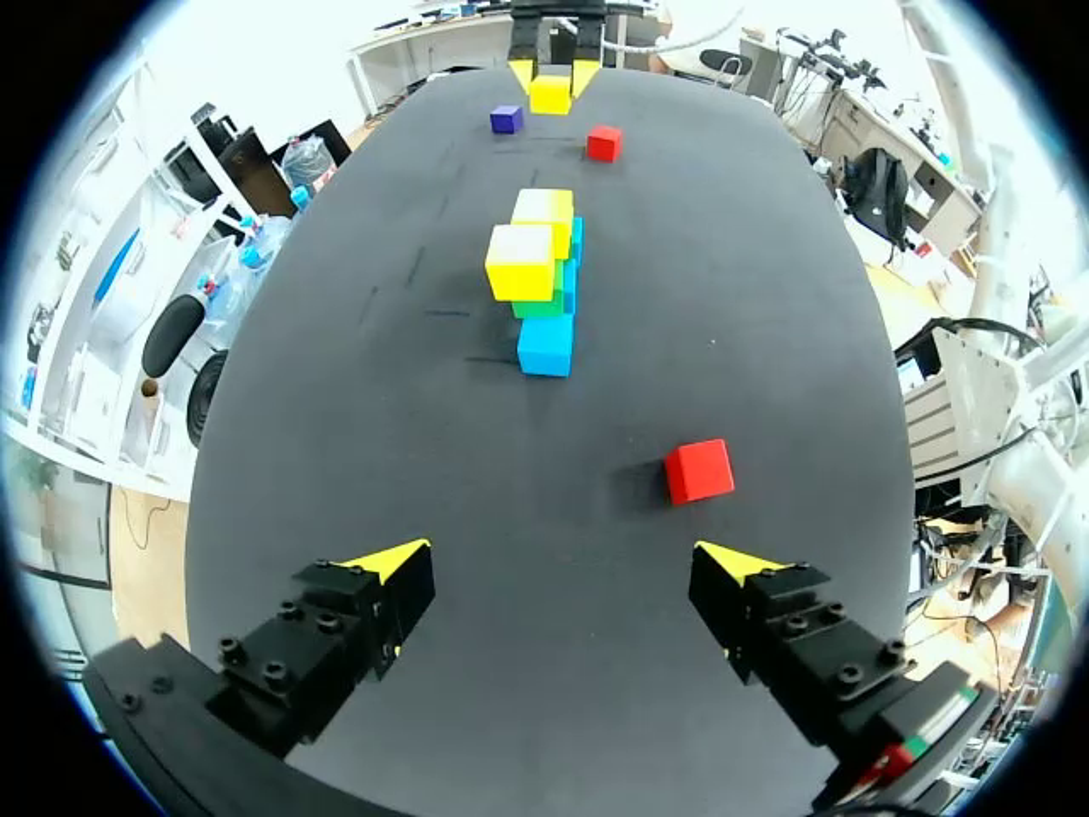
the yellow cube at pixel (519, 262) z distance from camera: 0.16 m
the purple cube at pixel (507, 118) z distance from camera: 0.32 m
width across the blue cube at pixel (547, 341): 0.03 m
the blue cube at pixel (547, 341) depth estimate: 0.21 m
